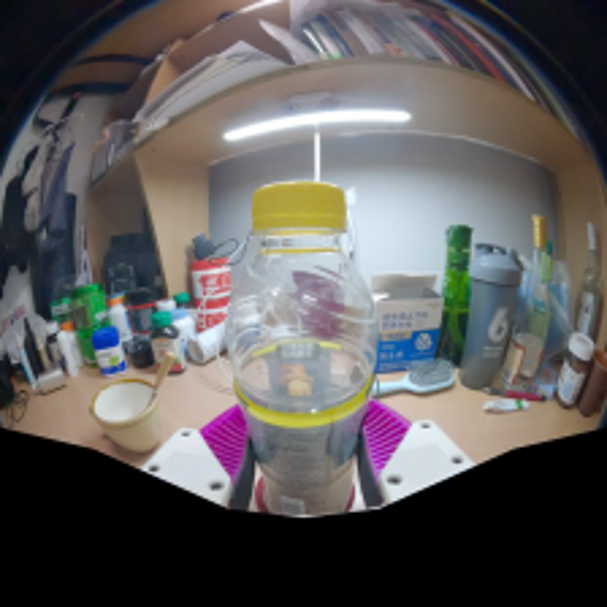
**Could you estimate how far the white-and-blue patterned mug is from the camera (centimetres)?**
not in frame

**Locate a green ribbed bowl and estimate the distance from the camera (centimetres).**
not in this picture

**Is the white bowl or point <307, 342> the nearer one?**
point <307, 342>

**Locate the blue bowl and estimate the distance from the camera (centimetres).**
no blue bowl in view

